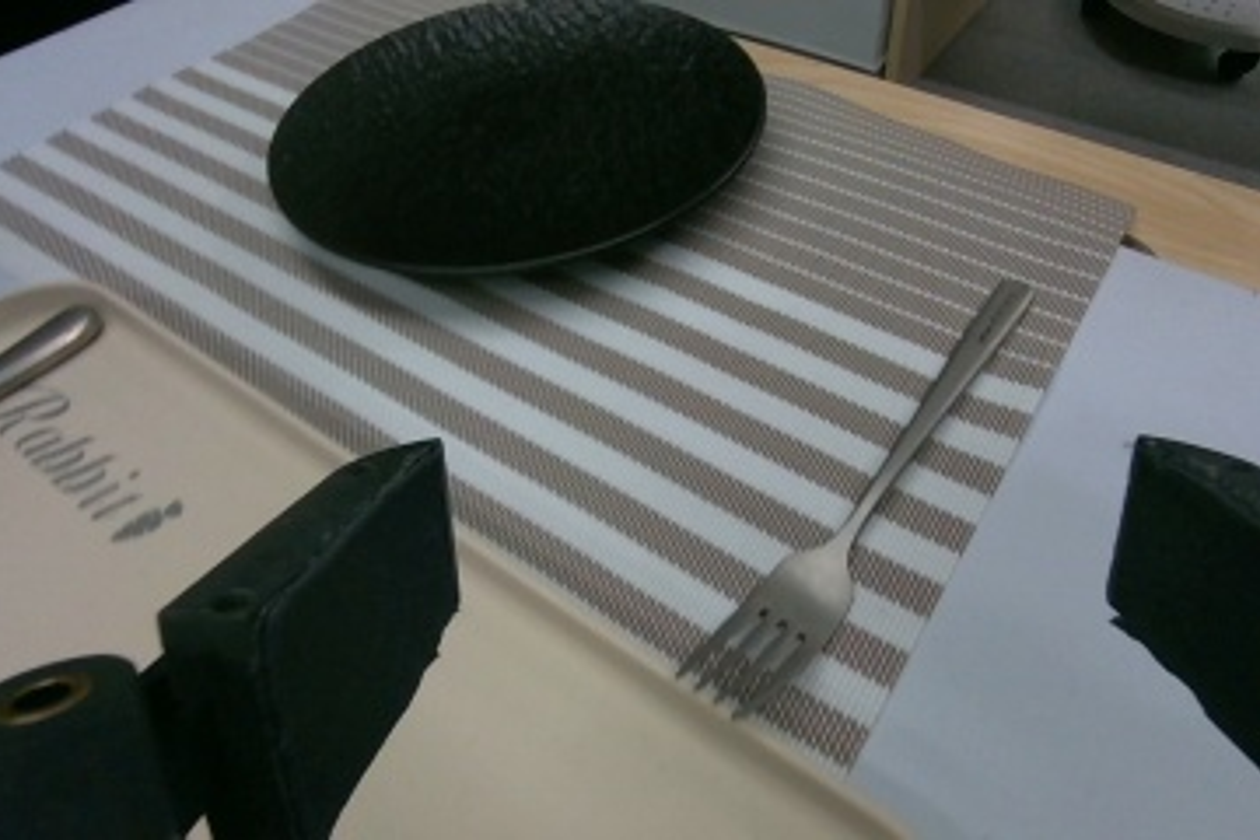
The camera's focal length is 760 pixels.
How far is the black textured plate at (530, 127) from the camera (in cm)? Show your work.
Physical size ≈ 20.2 cm
Edges: (273, 194), (758, 72)
Size in the image = √((758 - 273)² + (194 - 72)²) = 500 px
Distance from the camera = focal length · physical size / size in the image = 760 · 20.2 / 500 = 30.7 cm
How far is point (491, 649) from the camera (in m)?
0.199
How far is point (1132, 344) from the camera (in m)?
0.259
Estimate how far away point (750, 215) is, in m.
0.307
